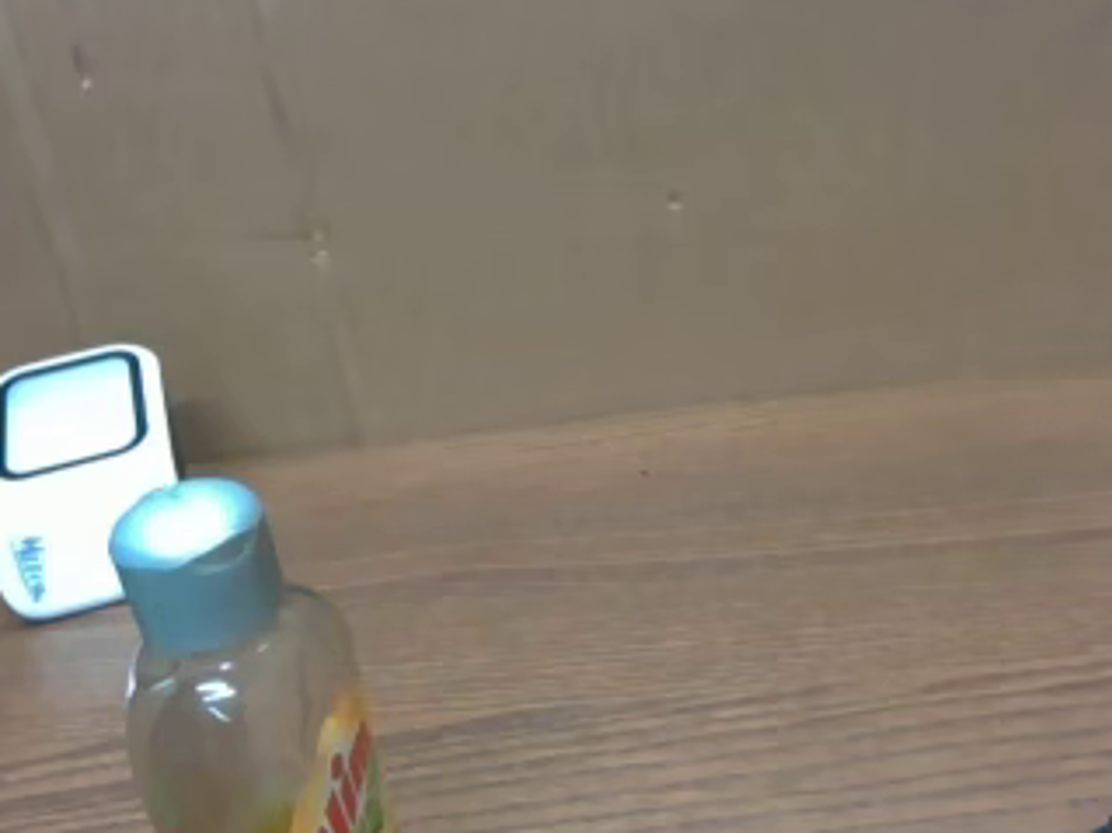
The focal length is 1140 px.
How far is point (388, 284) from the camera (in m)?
0.624
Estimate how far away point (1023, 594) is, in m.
0.432
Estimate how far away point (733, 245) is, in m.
0.600
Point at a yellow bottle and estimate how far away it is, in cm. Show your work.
Position in the image: (249, 709)
Opposite edges: (156, 824), (376, 757)
Size in the image = √((376 − 156)² + (824 − 757)²) = 230 px
True size ≈ 4.8 cm
Distance from the camera = focal length × true size / size in the image = 1140 × 4.8 / 230 = 23.8 cm
